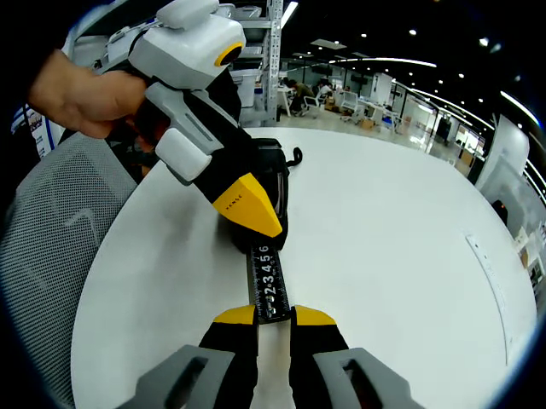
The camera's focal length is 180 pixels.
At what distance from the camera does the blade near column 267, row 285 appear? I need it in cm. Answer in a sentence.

The z-distance from the camera to the blade near column 267, row 285 is 12.2 centimeters.

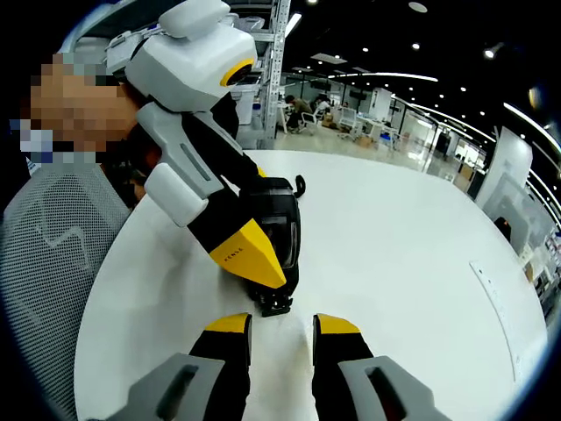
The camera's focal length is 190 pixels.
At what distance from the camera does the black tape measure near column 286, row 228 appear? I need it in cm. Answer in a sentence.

The z-distance from the camera to the black tape measure near column 286, row 228 is 12.1 centimeters.

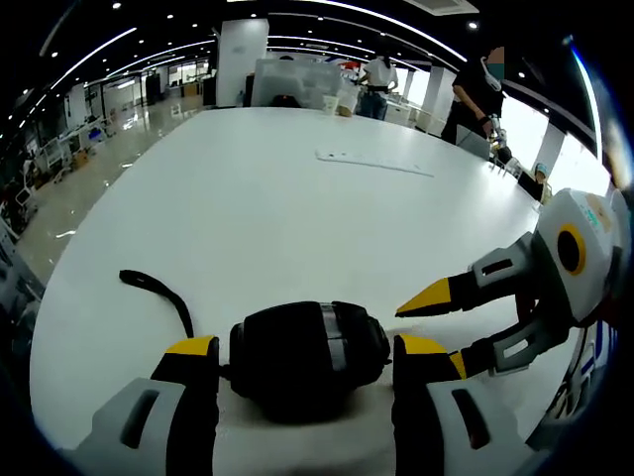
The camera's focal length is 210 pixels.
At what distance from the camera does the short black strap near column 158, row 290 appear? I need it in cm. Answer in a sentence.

The z-distance from the camera to the short black strap near column 158, row 290 is 16.5 centimeters.

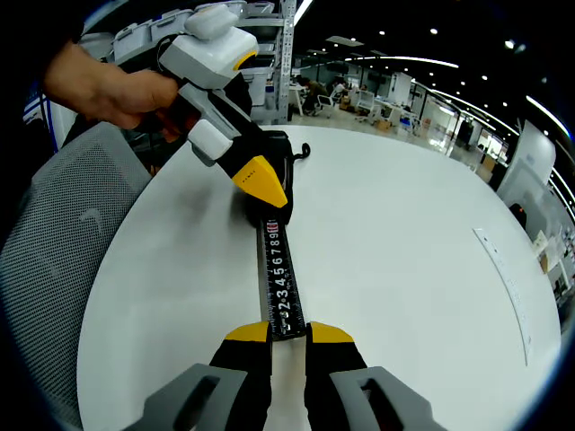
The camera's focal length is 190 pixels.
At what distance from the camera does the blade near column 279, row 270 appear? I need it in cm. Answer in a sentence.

The z-distance from the camera to the blade near column 279, row 270 is 14.1 centimeters.

